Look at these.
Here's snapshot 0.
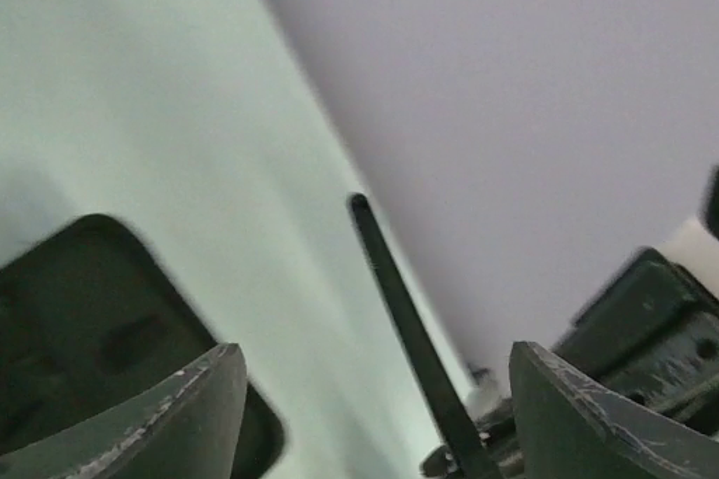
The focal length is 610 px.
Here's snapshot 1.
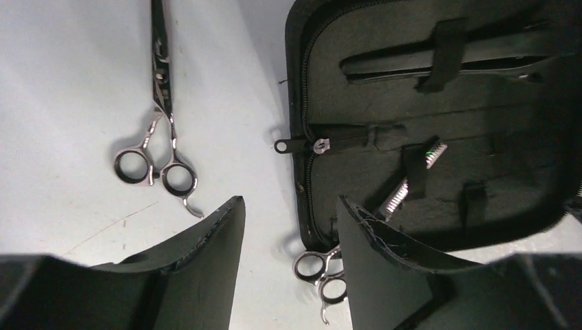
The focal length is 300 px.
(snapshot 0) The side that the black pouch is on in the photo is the left.
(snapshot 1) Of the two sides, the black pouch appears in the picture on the right.
